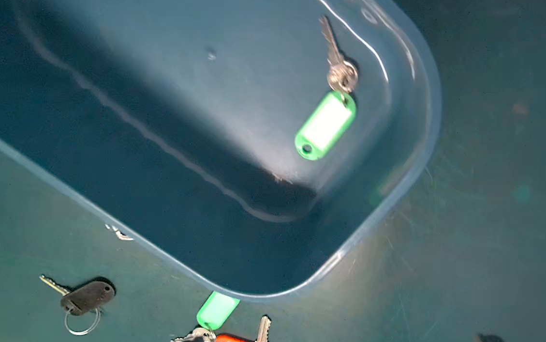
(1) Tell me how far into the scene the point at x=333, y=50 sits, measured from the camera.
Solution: Roughly 0.193 m.
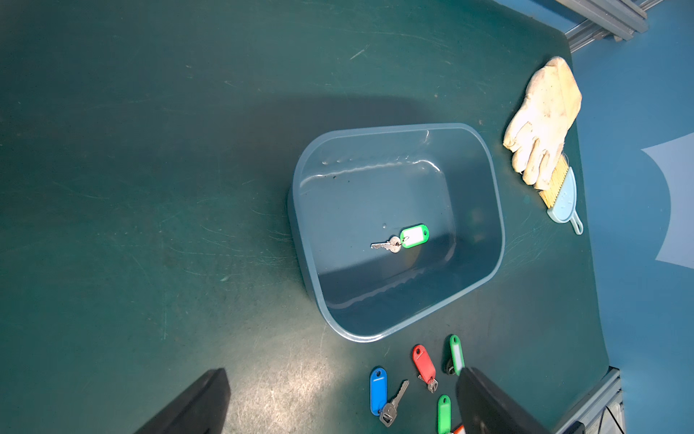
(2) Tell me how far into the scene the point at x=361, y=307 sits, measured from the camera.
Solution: Roughly 0.259 m.
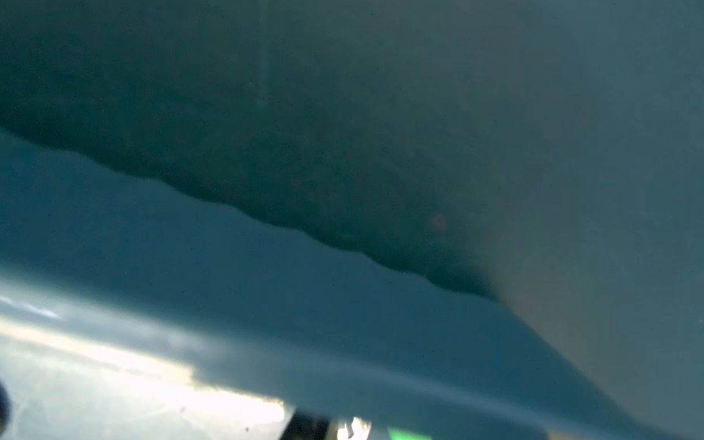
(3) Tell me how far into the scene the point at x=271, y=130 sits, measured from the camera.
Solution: Roughly 0.095 m.
